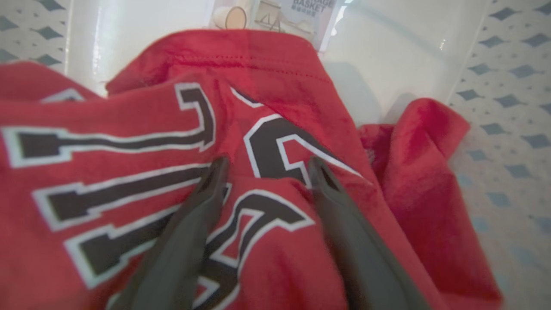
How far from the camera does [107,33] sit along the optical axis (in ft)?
0.37

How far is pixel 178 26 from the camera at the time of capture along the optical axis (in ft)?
0.38

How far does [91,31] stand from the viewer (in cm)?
10.8

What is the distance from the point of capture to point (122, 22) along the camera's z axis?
0.366 ft

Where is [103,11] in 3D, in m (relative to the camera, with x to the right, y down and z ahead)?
(-0.093, -0.074, 0.108)

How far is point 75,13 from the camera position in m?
0.10

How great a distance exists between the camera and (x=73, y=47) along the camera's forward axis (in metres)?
0.11

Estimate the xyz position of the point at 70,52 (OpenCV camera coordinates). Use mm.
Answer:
(-110, -51, 107)

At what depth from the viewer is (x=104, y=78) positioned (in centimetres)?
11.9

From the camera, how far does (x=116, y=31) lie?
11.3 centimetres

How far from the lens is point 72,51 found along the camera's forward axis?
0.11m

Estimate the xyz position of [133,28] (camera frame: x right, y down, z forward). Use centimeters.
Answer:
(-7.9, -6.7, 11.3)
